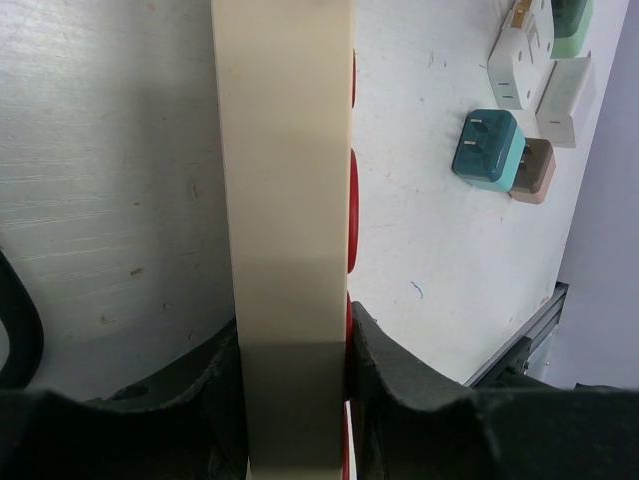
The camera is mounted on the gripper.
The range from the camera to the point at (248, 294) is 9.5 centimeters.
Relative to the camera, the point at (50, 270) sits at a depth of 9.8 centimeters.
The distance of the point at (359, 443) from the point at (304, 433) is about 1.7 centimeters.
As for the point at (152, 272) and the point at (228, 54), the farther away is the point at (152, 272).
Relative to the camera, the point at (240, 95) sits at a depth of 8.1 centimeters.
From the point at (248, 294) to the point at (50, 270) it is 5.1 centimeters.
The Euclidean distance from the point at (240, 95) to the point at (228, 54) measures 0.8 centimeters.
